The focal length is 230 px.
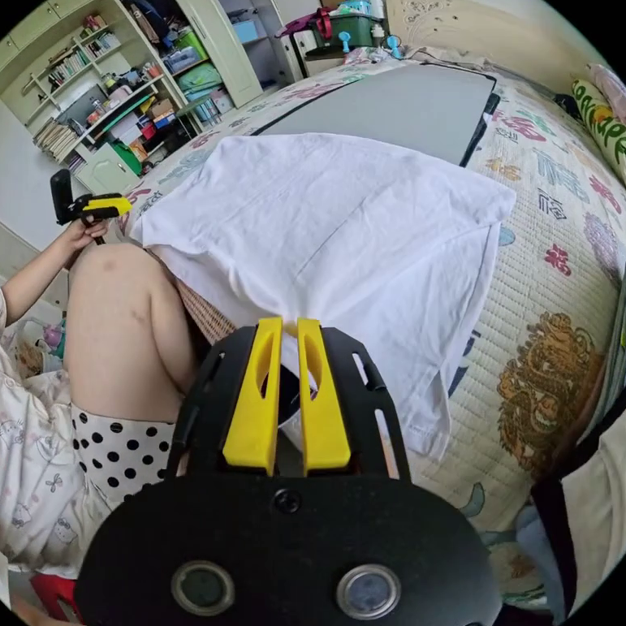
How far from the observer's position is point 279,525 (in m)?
0.04

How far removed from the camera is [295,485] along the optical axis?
0.04 meters

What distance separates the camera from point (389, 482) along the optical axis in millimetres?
47

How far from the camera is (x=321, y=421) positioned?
6.8 cm

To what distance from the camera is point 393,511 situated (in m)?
0.04

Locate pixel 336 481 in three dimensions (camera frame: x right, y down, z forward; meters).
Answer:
(0.007, 0.041, 0.047)

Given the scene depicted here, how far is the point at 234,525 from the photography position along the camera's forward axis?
35 mm

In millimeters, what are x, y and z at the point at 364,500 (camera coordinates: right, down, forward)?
(14, 44, 43)

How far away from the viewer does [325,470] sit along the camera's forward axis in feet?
0.19

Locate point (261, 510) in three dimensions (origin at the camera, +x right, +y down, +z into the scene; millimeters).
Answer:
(-10, 45, 39)

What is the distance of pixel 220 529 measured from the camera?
3.3 cm

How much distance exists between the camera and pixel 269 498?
0.04 metres
